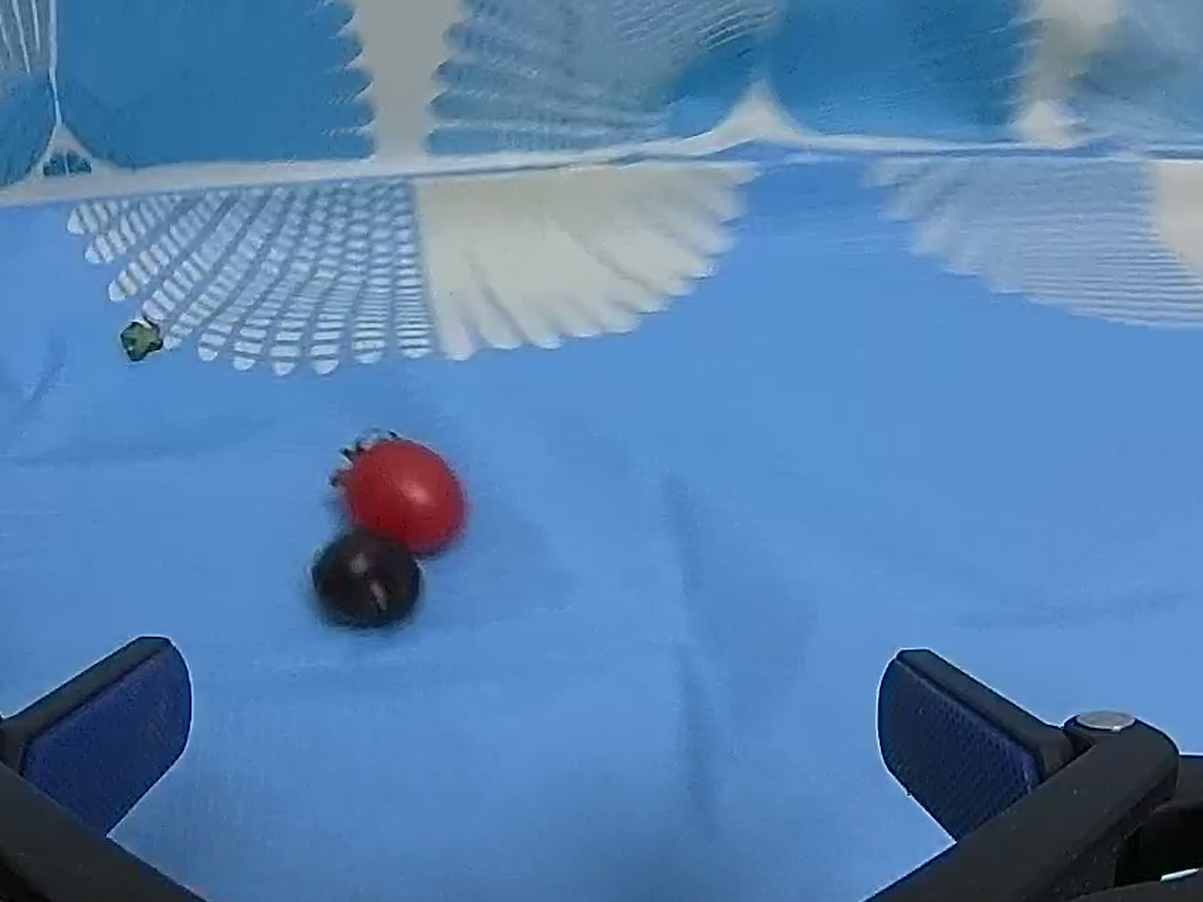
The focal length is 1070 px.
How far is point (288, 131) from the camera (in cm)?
42.4
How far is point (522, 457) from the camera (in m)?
0.307
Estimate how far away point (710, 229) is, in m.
0.389
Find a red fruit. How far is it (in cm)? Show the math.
Location: (400, 488)
Opposite edges: (344, 463), (463, 520)
Apparent size = √((463 - 344)² + (520 - 463)²) = 132 px
True size ≈ 3.5 cm
Depth = focal length · true size / apparent size = 1070 · 3.5 / 132 = 28.4 cm
